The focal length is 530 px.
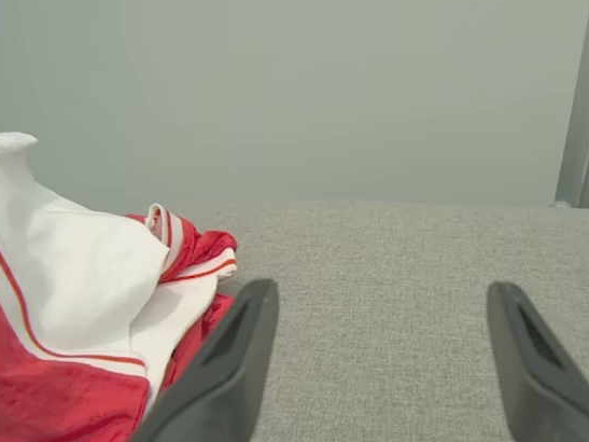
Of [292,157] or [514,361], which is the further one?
[292,157]

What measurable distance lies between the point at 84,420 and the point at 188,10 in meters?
0.611

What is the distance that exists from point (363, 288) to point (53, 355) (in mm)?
175

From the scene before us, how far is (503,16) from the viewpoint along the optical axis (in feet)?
2.076

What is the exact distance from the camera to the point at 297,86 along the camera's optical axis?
2.393 feet

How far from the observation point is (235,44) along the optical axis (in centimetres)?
72.4

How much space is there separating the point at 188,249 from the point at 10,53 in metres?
0.627

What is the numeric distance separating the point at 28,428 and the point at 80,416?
1.8 centimetres

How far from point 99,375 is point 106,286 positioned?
5.1cm

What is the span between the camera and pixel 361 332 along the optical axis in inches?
11.43

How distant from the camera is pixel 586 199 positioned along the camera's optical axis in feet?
2.328

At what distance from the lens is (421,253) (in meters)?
0.360

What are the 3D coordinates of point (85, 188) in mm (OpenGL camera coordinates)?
(-322, 49, -875)

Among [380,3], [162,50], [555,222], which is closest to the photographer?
[555,222]

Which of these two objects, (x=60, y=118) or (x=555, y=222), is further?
(x=60, y=118)

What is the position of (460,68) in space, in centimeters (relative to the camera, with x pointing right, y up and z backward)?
(21.3, 19.6, -67.1)

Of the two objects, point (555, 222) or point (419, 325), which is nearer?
point (419, 325)

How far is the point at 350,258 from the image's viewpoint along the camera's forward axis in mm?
365

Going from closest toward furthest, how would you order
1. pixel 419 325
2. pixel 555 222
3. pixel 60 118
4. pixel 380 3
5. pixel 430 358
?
pixel 430 358, pixel 419 325, pixel 555 222, pixel 380 3, pixel 60 118

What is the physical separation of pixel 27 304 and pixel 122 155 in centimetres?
62.8

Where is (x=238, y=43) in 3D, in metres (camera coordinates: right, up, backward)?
(-0.070, 0.229, -0.721)

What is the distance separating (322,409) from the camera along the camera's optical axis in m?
0.245

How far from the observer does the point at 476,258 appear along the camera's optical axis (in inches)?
13.71
